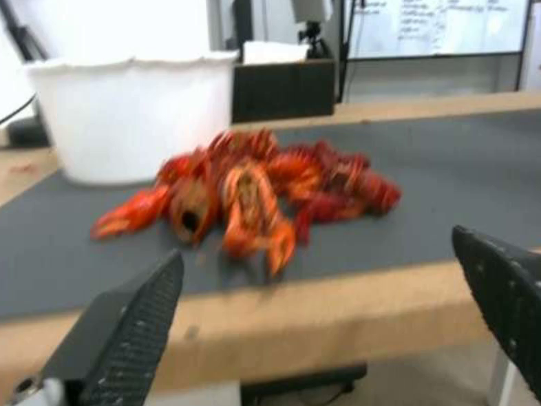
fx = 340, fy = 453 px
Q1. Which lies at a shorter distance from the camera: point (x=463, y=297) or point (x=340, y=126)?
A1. point (x=463, y=297)

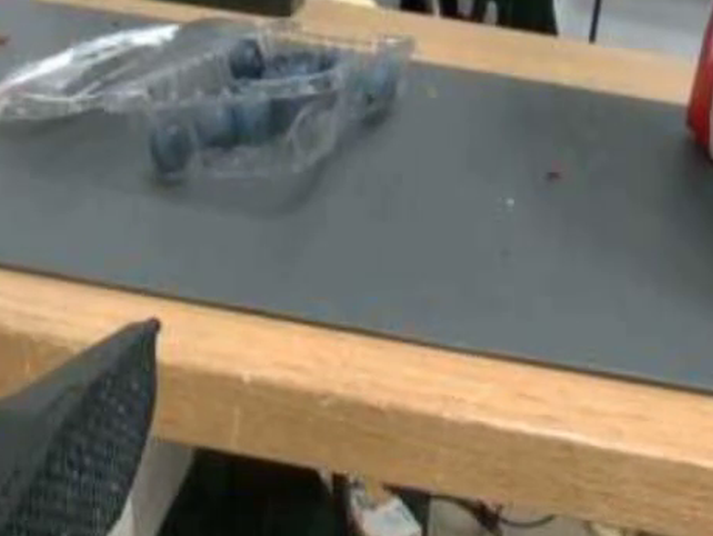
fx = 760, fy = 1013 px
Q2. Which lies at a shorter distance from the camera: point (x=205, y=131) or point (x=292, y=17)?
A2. point (x=205, y=131)

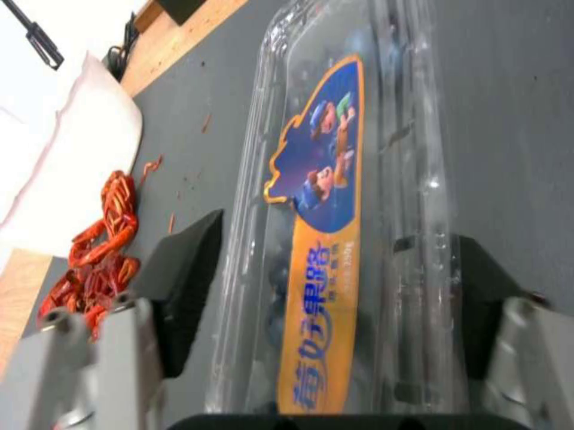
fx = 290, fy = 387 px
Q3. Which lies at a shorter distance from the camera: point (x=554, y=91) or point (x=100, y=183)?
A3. point (x=554, y=91)

